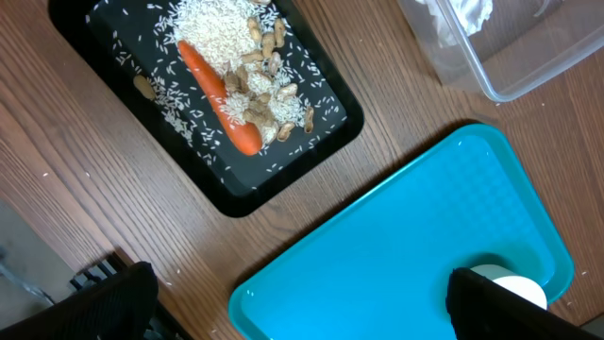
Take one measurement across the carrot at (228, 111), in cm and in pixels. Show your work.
Real size ≈ 13.7 cm
Endpoints: (178, 42), (257, 152)
Size in the image = √((257 - 178)² + (152 - 42)²) = 135 px
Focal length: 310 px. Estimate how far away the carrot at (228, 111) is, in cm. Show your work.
Distance from the camera = focal length · real size / size in the image = 310 · 13.7 / 135 = 31.5 cm
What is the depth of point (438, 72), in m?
0.344
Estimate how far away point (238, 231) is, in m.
0.383
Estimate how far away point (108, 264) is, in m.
0.363
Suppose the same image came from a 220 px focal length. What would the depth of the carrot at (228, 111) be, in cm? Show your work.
Distance from the camera = focal length · real size / size in the image = 220 · 13.7 / 135 = 22.3 cm
